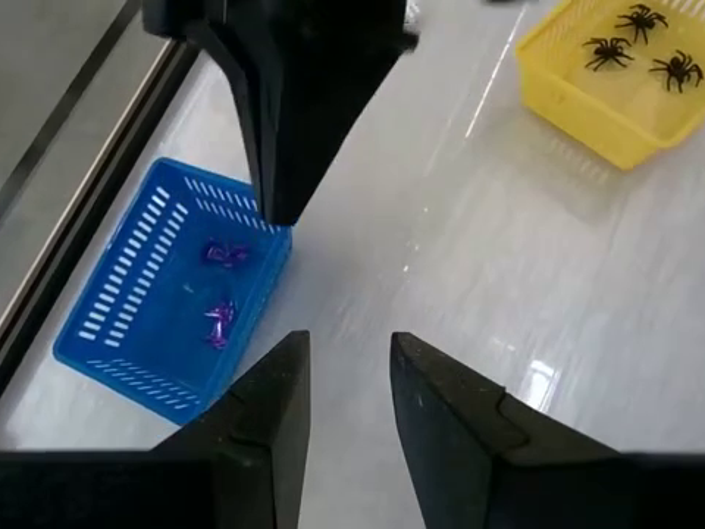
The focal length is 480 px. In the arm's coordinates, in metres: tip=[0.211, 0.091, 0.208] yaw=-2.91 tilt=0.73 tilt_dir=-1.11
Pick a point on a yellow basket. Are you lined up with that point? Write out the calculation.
Yellow basket: pixel (619, 118)
Where the gripper would land if it went straight down: (390, 414)
Offset right in the picture: about 0.145 m
Offset up in the picture: about 0.161 m
Picture right, in the arm's axes = (cos(yaw), sin(yaw)) = (cos(-2.91), sin(-2.91)) = (-0.973, -0.230)
Picture up, in the arm's axes = (-sin(yaw), cos(yaw)) = (0.230, -0.973)
Move = offset right * picture right + offset up * picture up = 0.145 * (-0.973, -0.230) + 0.161 * (0.230, -0.973) = (-0.104, -0.190) m
New position = tip + move = (0.211, 0.091) + (-0.104, -0.190) = (0.107, -0.099) m
Length of the move = sqrt((-0.104)^2 + (-0.190)^2) = 0.217 m
Lined up (within 0.02 m)? 0.217 >= 0.02, so no
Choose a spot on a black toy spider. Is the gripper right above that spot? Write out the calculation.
Black toy spider: pixel (638, 21)
Where the gripper would land if it went straight down: (390, 414)
Offset right in the picture: about 0.198 m
Offset up in the picture: about 0.275 m
Picture right, in the arm's axes = (cos(yaw), sin(yaw)) = (cos(-2.91), sin(-2.91)) = (-0.973, -0.230)
Picture up, in the arm's axes = (-sin(yaw), cos(yaw)) = (0.230, -0.973)
Move = offset right * picture right + offset up * picture up = 0.198 * (-0.973, -0.230) + 0.275 * (0.230, -0.973) = (-0.129, -0.313) m
New position = tip + move = (0.211, 0.091) + (-0.129, -0.313) = (0.082, -0.222) m
Length of the move = sqrt((-0.129)^2 + (-0.313)^2) = 0.339 m
Lined up (within 0.02 m)? 0.339 >= 0.02, so no
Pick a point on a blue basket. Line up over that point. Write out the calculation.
Blue basket: pixel (135, 329)
Where the gripper would land if it went straight down: (390, 414)
Offset right in the picture: about -0.182 m
Offset up in the picture: about 0.061 m
Picture right, in the arm's axes = (cos(yaw), sin(yaw)) = (cos(-2.91), sin(-2.91)) = (-0.973, -0.230)
Picture up, in the arm's axes = (-sin(yaw), cos(yaw)) = (0.230, -0.973)
Move = offset right * picture right + offset up * picture up = -0.182 * (-0.973, -0.230) + 0.061 * (0.230, -0.973) = (0.191, -0.017) m
New position = tip + move = (0.211, 0.091) + (0.191, -0.017) = (0.402, 0.074) m
Length of the move = sqrt(0.191^2 + (-0.017)^2) = 0.192 m
Lined up before the move (within 0.02 m)? 0.192 >= 0.02, so no
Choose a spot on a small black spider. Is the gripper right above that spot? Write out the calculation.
Small black spider: pixel (608, 52)
Where the gripper would land if it went straight down: (390, 414)
Offset right in the picture: about 0.174 m
Offset up in the picture: about 0.252 m
Picture right, in the arm's axes = (cos(yaw), sin(yaw)) = (cos(-2.91), sin(-2.91)) = (-0.973, -0.230)
Picture up, in the arm's axes = (-sin(yaw), cos(yaw)) = (0.230, -0.973)
Move = offset right * picture right + offset up * picture up = 0.174 * (-0.973, -0.230) + 0.252 * (0.230, -0.973) = (-0.111, -0.285) m
New position = tip + move = (0.211, 0.091) + (-0.111, -0.285) = (0.100, -0.194) m
Length of the move = sqrt((-0.111)^2 + (-0.285)^2) = 0.306 m
Lined up (within 0.02 m)? 0.306 >= 0.02, so no
